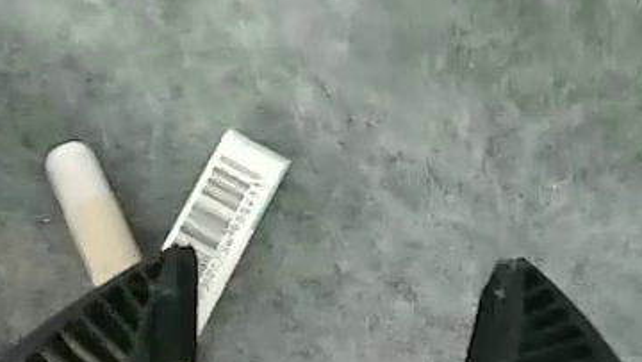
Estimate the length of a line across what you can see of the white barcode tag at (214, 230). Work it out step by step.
Actual size ≈ 1.6 cm
Edges: (181, 213), (245, 247)
Apparent size = √((245 − 181)² + (247 − 213)²) = 72 px
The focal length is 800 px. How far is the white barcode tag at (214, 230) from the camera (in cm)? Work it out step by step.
Depth = focal length × actual size ÷ apparent size = 800 × 1.6 ÷ 72 = 17.8 cm
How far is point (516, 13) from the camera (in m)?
0.177
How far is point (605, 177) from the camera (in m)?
0.173
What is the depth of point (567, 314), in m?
0.110
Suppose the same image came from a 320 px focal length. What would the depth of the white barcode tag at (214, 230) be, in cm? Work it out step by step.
Depth = focal length × actual size ÷ apparent size = 320 × 1.6 ÷ 72 = 7.1 cm
